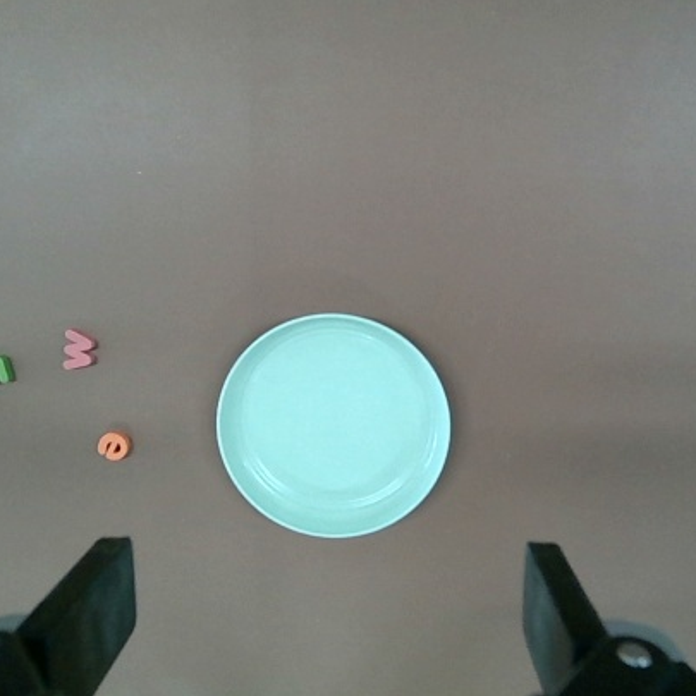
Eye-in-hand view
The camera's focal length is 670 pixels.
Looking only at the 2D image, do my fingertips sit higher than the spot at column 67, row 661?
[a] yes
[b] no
a
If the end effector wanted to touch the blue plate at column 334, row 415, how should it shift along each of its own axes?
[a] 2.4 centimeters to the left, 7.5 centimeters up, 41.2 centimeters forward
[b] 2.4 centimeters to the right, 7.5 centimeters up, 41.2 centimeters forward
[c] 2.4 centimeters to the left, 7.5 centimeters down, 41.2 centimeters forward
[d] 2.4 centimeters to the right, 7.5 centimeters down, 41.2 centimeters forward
c
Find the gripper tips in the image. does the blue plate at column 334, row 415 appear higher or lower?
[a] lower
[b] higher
b
